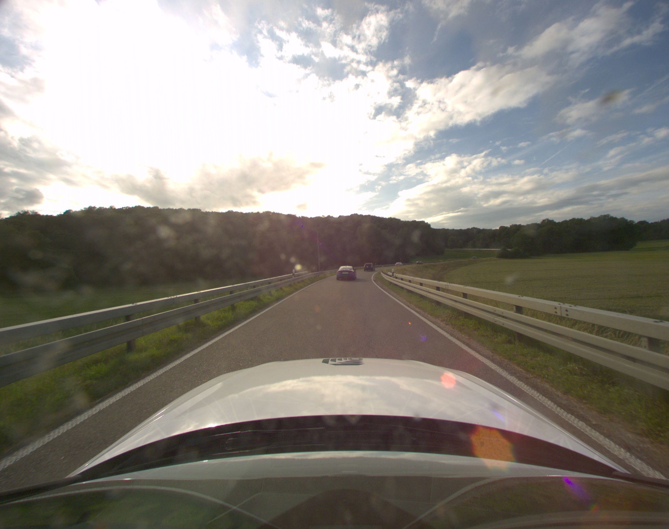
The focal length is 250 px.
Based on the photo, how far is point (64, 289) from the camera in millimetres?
79007

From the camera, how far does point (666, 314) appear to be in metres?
25.0

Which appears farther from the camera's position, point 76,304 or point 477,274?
point 477,274

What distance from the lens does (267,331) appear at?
6410 millimetres

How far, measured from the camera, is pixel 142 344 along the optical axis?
4.30 meters

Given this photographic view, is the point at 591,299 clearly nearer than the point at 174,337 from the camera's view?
No

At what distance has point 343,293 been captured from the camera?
14.1m

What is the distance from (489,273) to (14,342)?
3341 inches

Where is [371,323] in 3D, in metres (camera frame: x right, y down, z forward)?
(0.89, 1.64, 6.91)

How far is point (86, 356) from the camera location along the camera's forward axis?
3390 millimetres

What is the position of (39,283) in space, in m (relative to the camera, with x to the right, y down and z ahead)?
(-91.74, 6.16, 76.74)

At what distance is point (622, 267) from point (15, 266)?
563 ft

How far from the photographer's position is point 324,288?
16962mm

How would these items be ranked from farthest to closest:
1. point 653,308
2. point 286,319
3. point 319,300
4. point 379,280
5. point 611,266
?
point 611,266 → point 653,308 → point 379,280 → point 319,300 → point 286,319

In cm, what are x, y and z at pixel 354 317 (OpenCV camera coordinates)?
(48, 167, 775)

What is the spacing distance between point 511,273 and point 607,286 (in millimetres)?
27551

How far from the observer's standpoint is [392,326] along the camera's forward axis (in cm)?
656

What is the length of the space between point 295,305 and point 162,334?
228 inches

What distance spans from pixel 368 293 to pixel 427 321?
6808 mm

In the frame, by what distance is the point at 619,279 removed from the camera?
4640 centimetres

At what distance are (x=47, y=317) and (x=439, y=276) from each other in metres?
76.1

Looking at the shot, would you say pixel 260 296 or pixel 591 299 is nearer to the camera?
pixel 260 296

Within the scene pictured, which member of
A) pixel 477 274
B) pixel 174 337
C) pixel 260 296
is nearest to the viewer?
pixel 174 337
